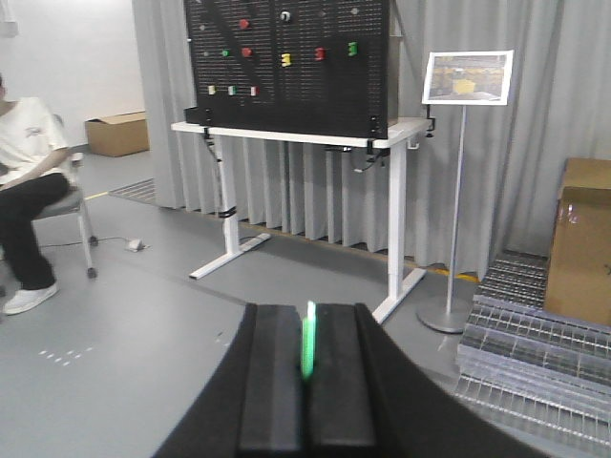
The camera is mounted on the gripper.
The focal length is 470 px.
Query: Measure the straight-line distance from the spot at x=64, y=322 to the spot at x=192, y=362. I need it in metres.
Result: 0.74
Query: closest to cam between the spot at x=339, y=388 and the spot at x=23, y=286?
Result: spot at x=339, y=388
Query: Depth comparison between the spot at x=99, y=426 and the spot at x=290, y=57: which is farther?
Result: spot at x=290, y=57
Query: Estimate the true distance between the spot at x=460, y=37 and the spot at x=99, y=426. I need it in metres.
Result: 2.09
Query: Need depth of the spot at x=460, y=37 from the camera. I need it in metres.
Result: 2.10
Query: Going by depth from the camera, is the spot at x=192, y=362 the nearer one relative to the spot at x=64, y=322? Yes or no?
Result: yes
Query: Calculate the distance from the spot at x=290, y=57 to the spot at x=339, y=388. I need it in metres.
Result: 1.89
